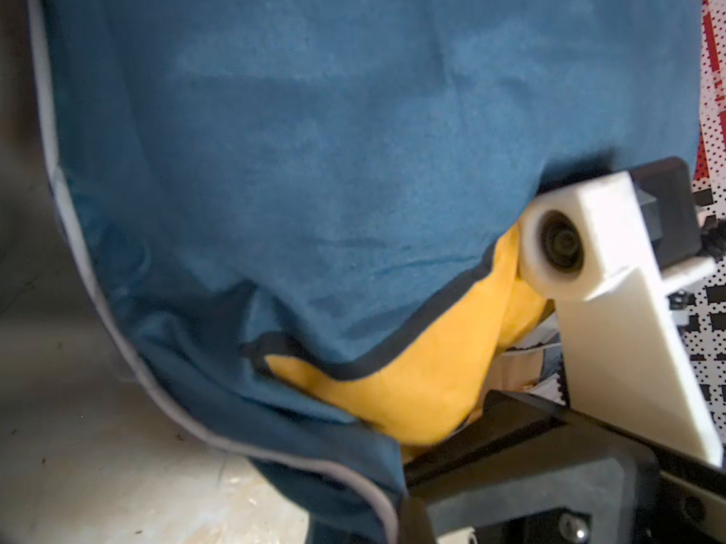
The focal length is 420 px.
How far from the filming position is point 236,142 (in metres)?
0.077

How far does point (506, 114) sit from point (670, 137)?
9.5 cm

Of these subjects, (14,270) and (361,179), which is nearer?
(361,179)

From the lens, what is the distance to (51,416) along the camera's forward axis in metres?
0.137

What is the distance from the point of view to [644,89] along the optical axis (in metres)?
0.131

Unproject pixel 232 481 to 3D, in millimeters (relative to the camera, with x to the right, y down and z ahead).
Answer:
(-52, 79, 168)

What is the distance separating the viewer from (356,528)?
0.081 m

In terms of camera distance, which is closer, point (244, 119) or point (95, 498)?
point (244, 119)

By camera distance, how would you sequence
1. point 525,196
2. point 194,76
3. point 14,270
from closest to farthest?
point 194,76, point 525,196, point 14,270

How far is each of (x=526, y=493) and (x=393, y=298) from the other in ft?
0.178

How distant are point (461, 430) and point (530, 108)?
0.281 feet

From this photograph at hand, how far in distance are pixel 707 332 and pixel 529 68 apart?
0.562 metres

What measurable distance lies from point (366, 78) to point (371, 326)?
0.048 meters

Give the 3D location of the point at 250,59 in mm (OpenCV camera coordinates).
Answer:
(-19, -34, 75)

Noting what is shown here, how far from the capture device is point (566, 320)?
0.123m

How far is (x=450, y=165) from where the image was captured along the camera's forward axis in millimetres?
90

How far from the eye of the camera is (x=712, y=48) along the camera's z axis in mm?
495

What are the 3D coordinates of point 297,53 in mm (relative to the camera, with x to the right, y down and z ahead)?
(-11, -36, 77)

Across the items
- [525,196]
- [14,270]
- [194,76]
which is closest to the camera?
[194,76]

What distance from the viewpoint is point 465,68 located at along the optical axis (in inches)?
3.47

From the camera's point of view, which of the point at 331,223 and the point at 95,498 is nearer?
the point at 331,223

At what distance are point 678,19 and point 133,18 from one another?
0.168 metres

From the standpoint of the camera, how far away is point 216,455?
0.165 meters
